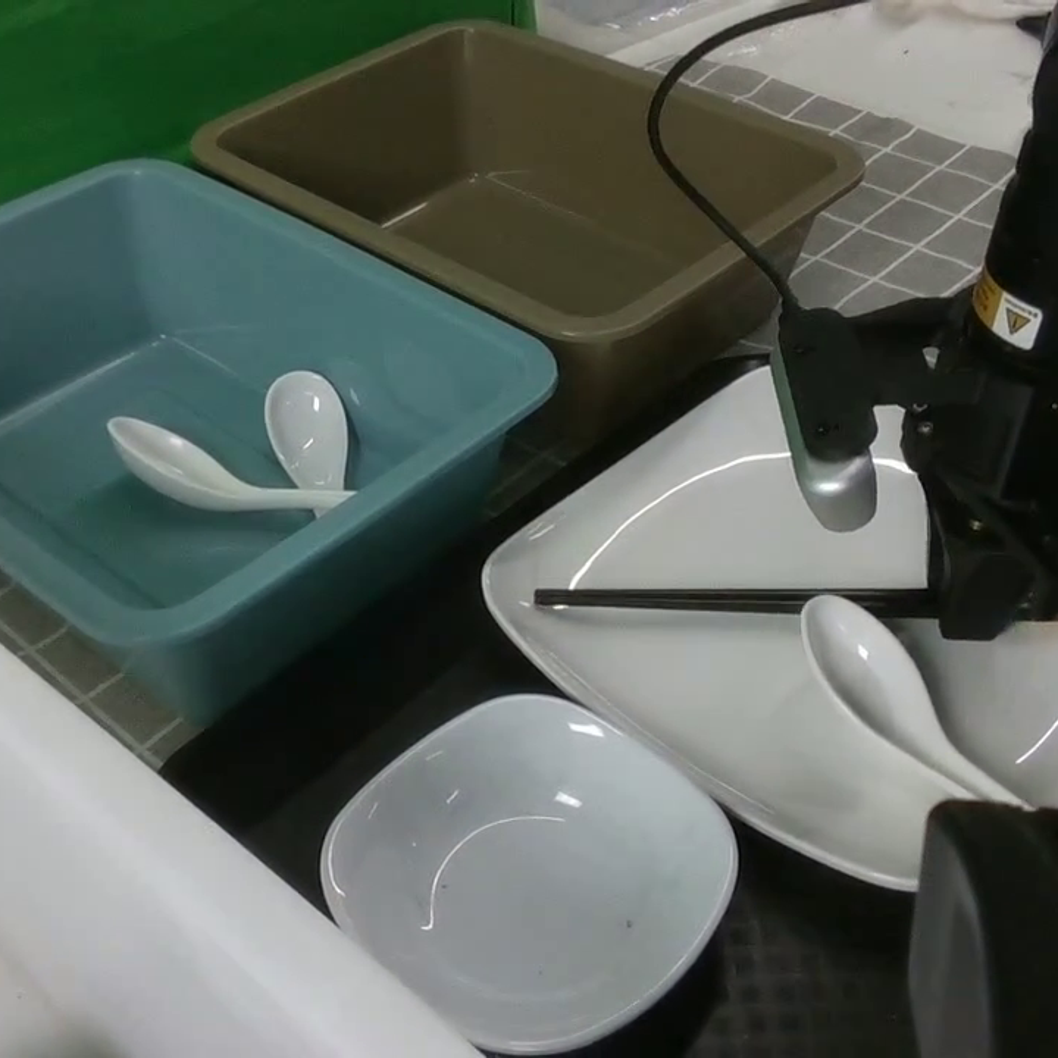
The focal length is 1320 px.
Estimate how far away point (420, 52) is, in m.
0.777
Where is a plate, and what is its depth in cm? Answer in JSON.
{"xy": [688, 519], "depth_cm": 59.4}
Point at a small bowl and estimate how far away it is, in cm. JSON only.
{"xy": [531, 850], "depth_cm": 47.4}
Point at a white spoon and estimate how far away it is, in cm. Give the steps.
Location: (303, 409)
Edge pixels: (266, 429), (347, 429)
Size in pixels = 347 − 266 = 81 px
Real size ≈ 4.0 cm
Distance = focal length × real size / size in pixels = 1320 × 4.0 / 81 = 65.2 cm
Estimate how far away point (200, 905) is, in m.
0.308
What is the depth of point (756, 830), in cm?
48.0
